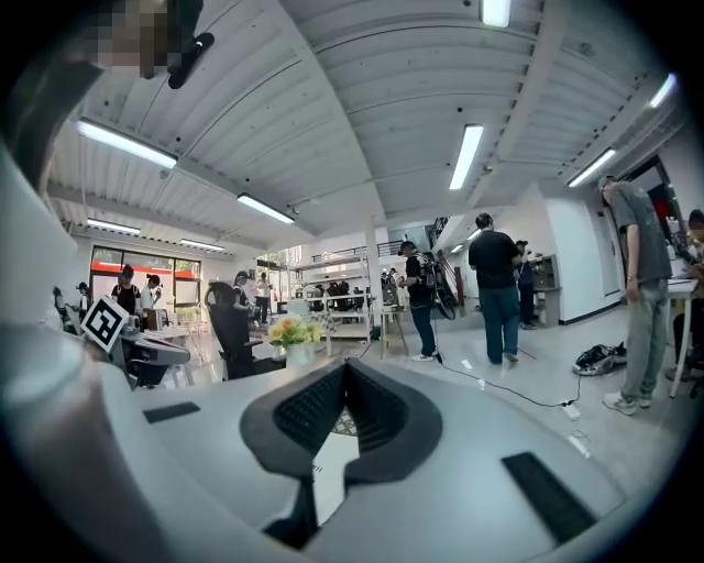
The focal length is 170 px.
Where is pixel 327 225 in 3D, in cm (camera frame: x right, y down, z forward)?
(-58.1, -134.2, 417.8)

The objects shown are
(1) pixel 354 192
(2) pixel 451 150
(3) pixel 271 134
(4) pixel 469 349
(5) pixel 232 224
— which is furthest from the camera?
(5) pixel 232 224

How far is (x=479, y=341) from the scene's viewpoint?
7.731 ft

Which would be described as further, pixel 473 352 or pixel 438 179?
pixel 438 179

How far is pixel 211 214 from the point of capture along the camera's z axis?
109.04 inches

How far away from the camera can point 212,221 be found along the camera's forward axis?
3021 millimetres

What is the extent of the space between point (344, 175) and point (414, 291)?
2.059 metres

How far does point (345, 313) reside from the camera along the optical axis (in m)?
3.541

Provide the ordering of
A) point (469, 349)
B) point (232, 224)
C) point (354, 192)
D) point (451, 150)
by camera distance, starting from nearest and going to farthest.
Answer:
point (451, 150), point (469, 349), point (354, 192), point (232, 224)

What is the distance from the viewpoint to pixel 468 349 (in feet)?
7.165

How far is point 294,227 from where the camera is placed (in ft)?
13.121

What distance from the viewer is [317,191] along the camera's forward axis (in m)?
2.731

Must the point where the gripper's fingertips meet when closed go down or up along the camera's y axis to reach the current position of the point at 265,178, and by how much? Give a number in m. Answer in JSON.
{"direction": "up", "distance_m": 1.585}

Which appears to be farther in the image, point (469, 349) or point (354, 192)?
point (354, 192)

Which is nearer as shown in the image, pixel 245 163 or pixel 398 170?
pixel 245 163

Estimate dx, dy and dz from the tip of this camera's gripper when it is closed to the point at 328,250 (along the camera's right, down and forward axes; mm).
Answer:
(-671, -926, 5101)

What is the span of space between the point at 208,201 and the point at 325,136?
2423 mm

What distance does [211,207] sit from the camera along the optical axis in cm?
251.5

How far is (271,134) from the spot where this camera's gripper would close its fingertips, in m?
2.357

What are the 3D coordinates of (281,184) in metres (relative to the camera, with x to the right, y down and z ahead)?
(-1.118, -1.525, 2.382)

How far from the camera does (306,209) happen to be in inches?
129.03

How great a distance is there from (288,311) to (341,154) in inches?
95.41

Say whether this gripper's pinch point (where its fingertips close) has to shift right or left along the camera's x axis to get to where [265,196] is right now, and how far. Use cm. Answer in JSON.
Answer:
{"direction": "left", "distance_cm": 150.1}

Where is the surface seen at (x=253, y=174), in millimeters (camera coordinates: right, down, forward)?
(-1432, -1542, 2031)

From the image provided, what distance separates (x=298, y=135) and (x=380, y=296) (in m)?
3.310

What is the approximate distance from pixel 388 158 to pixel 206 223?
404.3 centimetres

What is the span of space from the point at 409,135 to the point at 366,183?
2.990ft
